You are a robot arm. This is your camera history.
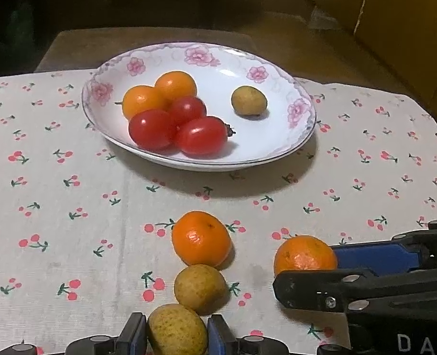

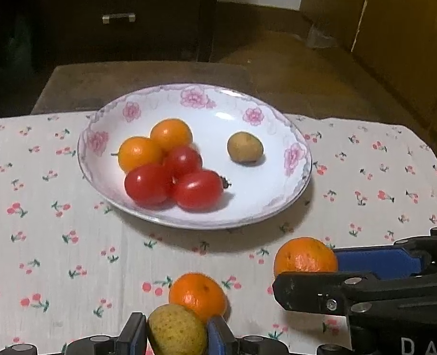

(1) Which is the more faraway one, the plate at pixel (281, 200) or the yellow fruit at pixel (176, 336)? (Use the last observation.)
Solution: the plate
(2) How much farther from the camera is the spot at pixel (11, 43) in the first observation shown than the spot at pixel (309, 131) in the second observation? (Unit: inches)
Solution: 17.2 inches
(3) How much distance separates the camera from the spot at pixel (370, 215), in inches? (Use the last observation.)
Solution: about 11.6 inches
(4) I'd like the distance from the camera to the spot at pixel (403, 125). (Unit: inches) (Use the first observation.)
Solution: about 14.1 inches
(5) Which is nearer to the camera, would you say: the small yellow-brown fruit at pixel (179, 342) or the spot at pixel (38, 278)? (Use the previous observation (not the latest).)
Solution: the small yellow-brown fruit at pixel (179, 342)
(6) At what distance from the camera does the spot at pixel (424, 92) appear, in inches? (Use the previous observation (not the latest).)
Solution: about 31.4 inches
